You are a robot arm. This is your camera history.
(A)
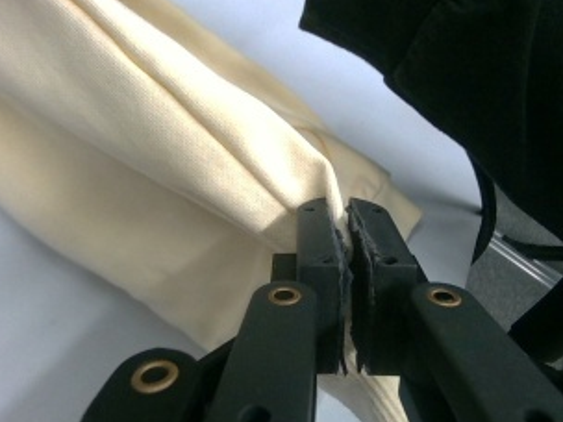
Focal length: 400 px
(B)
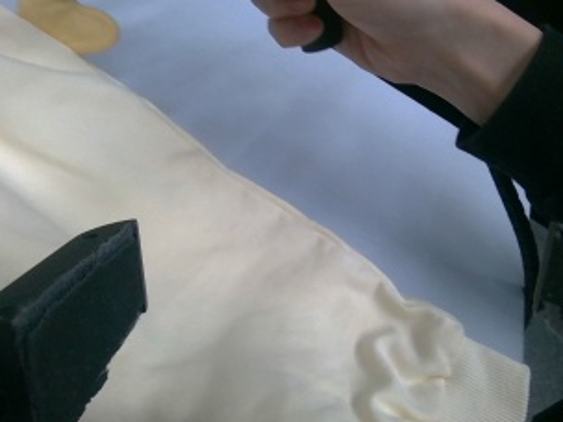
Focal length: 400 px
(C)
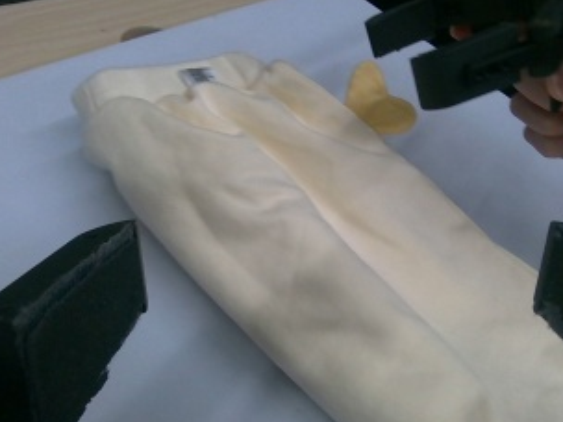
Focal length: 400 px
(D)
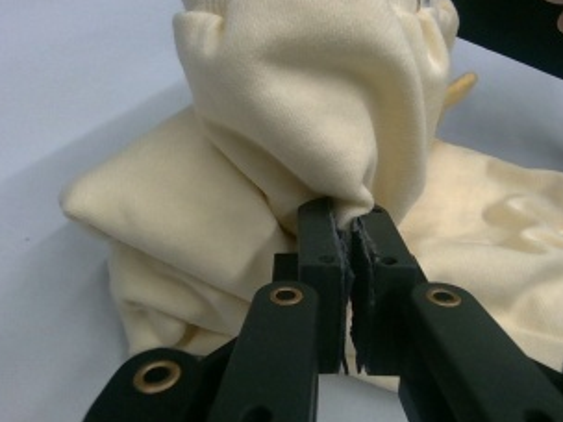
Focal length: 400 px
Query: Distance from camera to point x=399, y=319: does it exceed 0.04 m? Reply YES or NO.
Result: YES
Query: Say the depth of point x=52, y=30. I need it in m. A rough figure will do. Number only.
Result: 0.24
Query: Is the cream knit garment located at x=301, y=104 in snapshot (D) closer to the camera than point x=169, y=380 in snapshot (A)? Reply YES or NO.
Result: NO
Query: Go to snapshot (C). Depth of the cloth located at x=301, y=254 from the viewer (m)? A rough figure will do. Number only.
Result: 0.17
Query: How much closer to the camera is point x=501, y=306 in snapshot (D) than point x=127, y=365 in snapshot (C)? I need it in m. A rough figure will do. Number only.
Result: 0.04
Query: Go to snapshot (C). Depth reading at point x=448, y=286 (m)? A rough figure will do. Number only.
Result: 0.21
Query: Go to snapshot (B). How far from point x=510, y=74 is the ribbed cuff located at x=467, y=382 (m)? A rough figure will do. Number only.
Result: 0.15
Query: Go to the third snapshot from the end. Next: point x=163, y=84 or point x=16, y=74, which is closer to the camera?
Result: point x=16, y=74
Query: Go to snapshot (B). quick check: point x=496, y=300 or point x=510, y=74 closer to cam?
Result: point x=510, y=74
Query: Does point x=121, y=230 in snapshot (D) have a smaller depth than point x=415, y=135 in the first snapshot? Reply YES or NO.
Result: YES
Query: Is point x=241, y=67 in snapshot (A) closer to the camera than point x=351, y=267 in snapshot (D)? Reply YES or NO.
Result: NO
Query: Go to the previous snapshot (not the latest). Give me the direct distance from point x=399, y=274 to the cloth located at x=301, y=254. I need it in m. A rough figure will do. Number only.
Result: 0.07
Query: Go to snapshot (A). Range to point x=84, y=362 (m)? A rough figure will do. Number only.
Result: 0.17
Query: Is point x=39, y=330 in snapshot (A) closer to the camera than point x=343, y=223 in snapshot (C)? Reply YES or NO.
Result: YES
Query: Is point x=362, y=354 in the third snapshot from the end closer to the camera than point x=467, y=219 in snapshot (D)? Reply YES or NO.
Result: NO
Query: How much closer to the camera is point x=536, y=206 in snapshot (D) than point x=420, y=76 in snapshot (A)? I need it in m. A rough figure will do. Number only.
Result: 0.03
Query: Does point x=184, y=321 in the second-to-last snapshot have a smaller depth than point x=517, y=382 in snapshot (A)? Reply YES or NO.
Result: NO
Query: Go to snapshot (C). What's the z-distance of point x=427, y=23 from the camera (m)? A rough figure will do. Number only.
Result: 0.24
